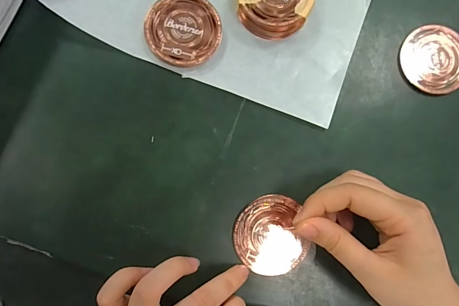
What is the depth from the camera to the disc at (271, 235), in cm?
27.2
